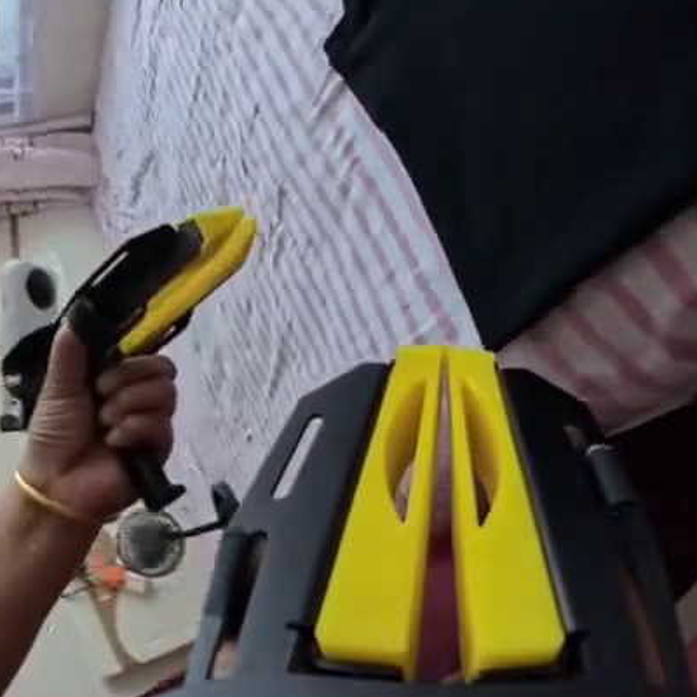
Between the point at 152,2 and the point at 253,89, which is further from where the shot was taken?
point at 152,2
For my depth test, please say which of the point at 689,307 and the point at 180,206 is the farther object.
point at 180,206
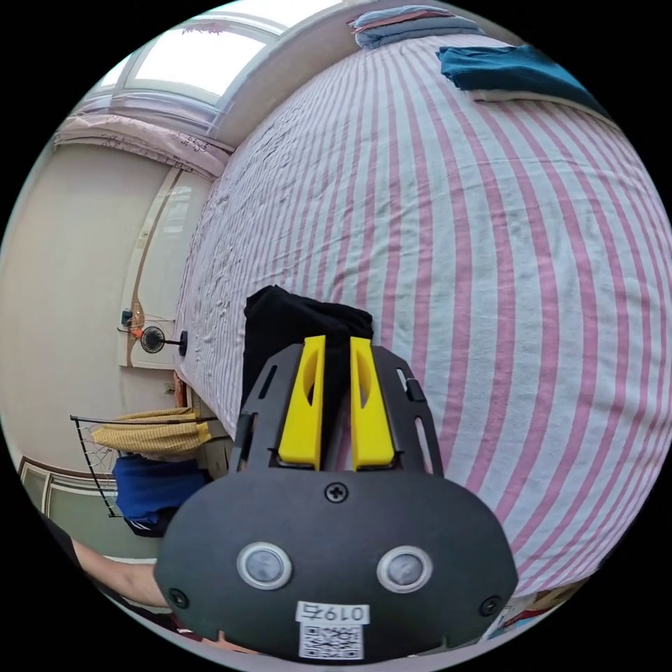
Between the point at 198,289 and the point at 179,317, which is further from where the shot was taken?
point at 179,317
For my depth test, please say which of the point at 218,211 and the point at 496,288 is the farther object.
point at 218,211
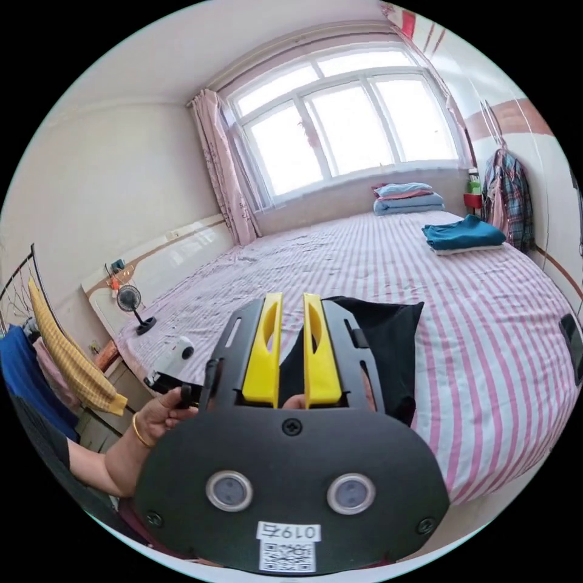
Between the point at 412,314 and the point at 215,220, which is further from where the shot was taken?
point at 215,220
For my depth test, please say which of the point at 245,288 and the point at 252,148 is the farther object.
point at 252,148
